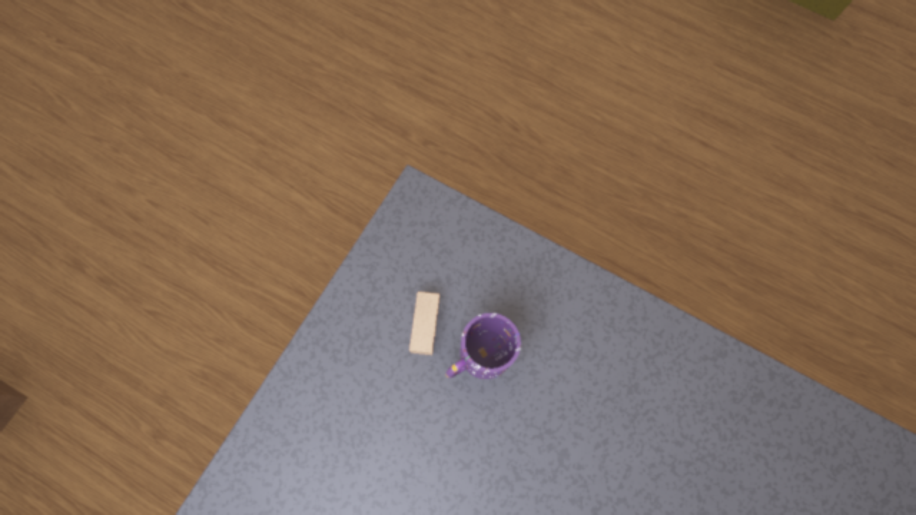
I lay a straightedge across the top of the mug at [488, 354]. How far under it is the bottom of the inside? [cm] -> approximately 9 cm
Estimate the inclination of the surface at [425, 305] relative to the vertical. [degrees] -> approximately 90 deg
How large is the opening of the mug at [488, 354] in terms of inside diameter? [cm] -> approximately 6 cm
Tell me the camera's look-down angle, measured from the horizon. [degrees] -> approximately 72 deg
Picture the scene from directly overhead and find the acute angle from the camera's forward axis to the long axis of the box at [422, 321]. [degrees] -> approximately 2 deg
